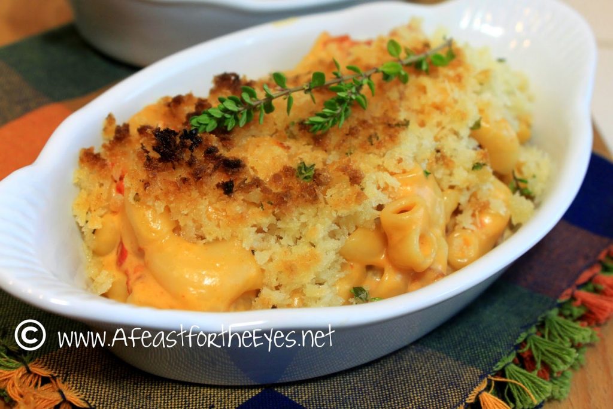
Which is largest, the baked macaroni and cheese or the fresh thyme sprig? -> the baked macaroni and cheese
Could you estimate how far the baked macaroni and cheese is from the camera? No need to be exact. -> 10 in
How far is the fresh thyme sprig from where the picture was taken? No need to be exact. -> 11 in
